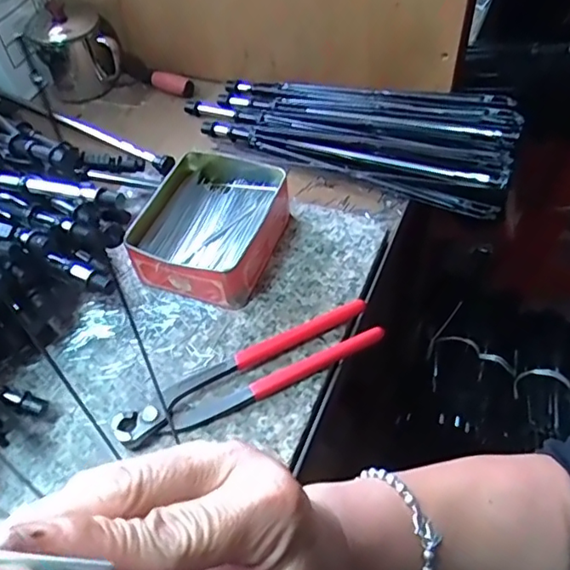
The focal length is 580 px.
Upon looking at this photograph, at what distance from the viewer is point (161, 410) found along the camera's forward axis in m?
0.392

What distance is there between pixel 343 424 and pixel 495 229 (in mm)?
643

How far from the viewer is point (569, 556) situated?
11.17 inches

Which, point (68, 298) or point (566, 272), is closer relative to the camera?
point (68, 298)

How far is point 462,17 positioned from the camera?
51.1cm

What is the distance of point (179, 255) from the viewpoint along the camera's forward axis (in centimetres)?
46.4

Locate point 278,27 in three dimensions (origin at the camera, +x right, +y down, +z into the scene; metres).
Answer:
(-0.007, -0.270, 0.606)

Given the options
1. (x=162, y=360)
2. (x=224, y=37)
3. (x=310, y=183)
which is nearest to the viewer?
(x=162, y=360)

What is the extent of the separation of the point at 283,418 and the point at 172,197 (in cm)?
22.5

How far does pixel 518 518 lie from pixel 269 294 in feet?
0.806

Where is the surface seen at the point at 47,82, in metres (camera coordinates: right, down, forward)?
(-0.274, -0.234, 0.666)

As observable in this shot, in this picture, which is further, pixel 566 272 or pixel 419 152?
pixel 566 272

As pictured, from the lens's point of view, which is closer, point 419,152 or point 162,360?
point 162,360

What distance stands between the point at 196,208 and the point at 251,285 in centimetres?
9.8

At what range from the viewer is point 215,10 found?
0.617 m

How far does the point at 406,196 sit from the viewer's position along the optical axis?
531mm

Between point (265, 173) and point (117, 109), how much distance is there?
0.272 meters

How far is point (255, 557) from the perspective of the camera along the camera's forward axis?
7.00 inches

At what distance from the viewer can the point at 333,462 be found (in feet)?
3.438

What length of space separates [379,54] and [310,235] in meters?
0.220

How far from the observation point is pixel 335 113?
1.898 ft

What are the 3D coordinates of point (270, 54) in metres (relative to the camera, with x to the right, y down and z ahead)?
(-0.015, -0.254, 0.636)

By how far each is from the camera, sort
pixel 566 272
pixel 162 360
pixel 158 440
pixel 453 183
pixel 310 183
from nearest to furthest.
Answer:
pixel 158 440 < pixel 162 360 < pixel 453 183 < pixel 310 183 < pixel 566 272
